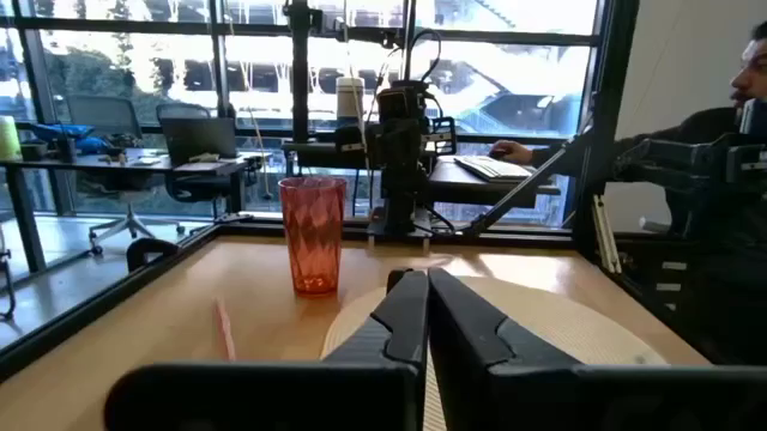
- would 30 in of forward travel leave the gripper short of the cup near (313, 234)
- no
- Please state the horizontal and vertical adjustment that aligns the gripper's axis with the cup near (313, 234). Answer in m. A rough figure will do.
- You'd move 0.11 m to the left and 0.14 m down.
